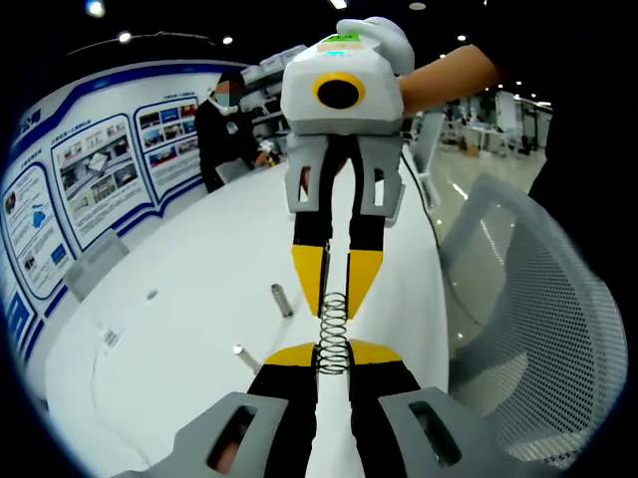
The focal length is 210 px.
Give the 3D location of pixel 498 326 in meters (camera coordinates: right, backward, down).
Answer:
(0.215, -0.181, 0.102)

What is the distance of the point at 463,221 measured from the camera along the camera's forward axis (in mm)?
303

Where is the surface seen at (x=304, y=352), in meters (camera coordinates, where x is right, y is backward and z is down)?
(-0.010, -0.093, 0.052)

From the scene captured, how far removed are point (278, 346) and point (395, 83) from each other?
297 millimetres

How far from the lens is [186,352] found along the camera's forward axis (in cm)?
24.7

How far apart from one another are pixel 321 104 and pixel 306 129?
1.20 inches

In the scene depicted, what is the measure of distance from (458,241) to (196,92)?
3156 millimetres

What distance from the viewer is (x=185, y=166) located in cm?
200.3

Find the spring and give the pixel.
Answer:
[331, 334]

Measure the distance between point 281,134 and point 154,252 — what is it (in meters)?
2.440

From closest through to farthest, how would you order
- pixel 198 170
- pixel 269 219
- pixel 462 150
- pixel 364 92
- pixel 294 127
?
pixel 364 92 < pixel 294 127 < pixel 269 219 < pixel 198 170 < pixel 462 150

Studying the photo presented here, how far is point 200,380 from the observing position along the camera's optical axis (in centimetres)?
20.6

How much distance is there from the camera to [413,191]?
0.595 m

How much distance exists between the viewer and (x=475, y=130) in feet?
11.615

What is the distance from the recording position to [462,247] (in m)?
0.301

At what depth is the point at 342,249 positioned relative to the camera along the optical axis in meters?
0.411

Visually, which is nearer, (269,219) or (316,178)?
(316,178)
